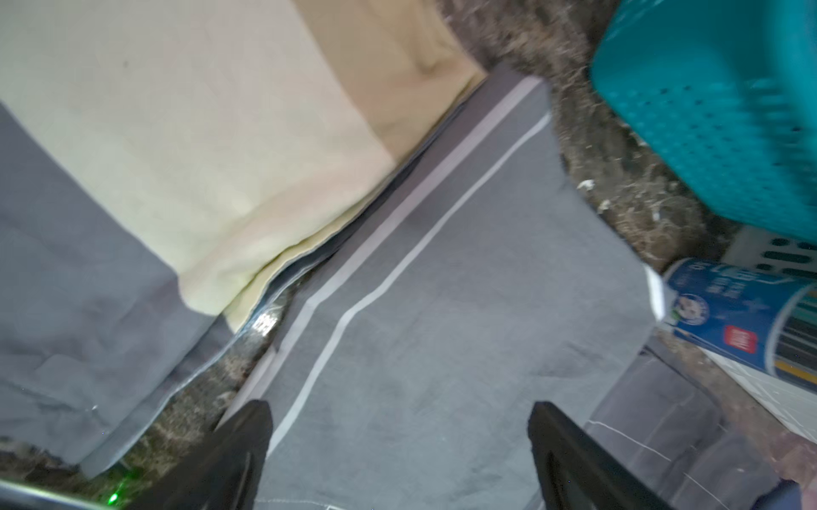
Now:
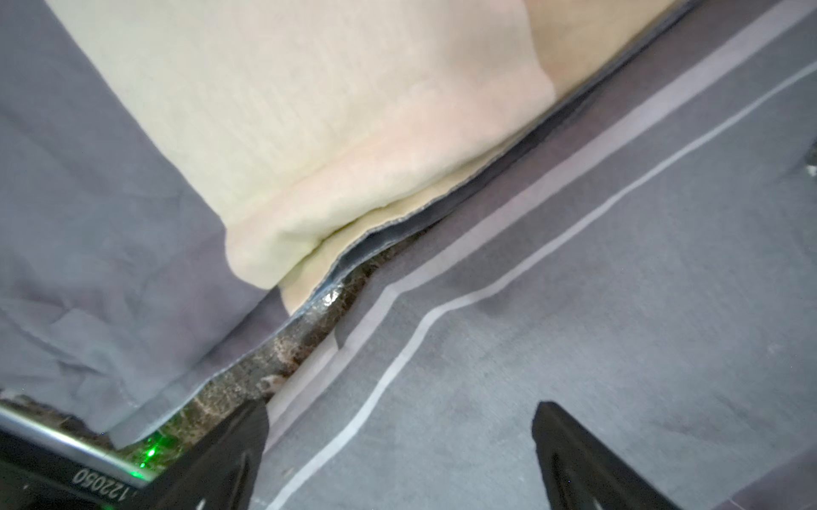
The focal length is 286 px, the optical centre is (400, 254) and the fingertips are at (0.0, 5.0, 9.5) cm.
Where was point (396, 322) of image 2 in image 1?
[318, 325]
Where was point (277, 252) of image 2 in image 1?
[220, 286]
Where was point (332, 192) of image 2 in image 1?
[257, 238]
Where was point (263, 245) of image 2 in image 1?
[209, 282]
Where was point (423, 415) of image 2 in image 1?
[352, 397]
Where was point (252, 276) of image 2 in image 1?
[202, 306]
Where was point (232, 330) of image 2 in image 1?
[188, 352]
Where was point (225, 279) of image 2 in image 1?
[181, 311]
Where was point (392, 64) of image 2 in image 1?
[288, 154]
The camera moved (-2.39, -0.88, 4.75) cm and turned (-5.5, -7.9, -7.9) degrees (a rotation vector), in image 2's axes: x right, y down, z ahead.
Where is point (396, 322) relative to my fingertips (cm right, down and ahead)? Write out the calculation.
Match in image 1: (318, 325)
Lens distortion: small
With the camera's turn undone = (318, 325) rotated by (5.5, 7.9, 7.9) degrees = (354, 286)
Parallax in x = 354 − 396 = -42 px
Pixels from centre = 354 − 400 = -46 px
Depth = (focal length × move right − pixels from centre × move ahead) ÷ parallax = (286 × (-2.39) − (-46) × 4.75) ÷ (-42) = (-683.54 − (-218.5)) ÷ (-42) = -465.04 ÷ (-42) = 11.1 cm
Right of the camera = (x − centre x) × depth ÷ focal length = (396 − 400) × 11.1 ÷ 286 = -0.2 cm
Down from the camera = (y − centre y) × depth ÷ focal length = (322 − 254) × 11.1 ÷ 286 = 2.6 cm
From the fingertips = (right, down, depth) − fingertips = (-0.2, 2.6, 11.1) − (0.0, 5.0, 9.5) = (-0.2, -2.4, 1.6) cm
Would closing now pinch that exact spot? no
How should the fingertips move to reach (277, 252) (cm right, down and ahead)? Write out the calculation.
Match in image 1: (220, 286)
Lens distortion: small, but non-square pixels can throw off triangulation
Depth ≈ 9.3 cm
Right of the camera = (x − centre x) × depth ÷ focal length = (277 − 400) × 9.3 ÷ 286 = -4.0 cm
Down from the camera = (y − centre y) × depth ÷ focal length = (252 − 254) × 9.3 ÷ 286 = -0.1 cm
From the fingertips = (right, down, depth) − fingertips = (-4.0, -0.1, 9.3) − (0.0, 5.0, 9.5) = (-4.0, -5.1, -0.2) cm
Would closing now pinch that exact spot? no
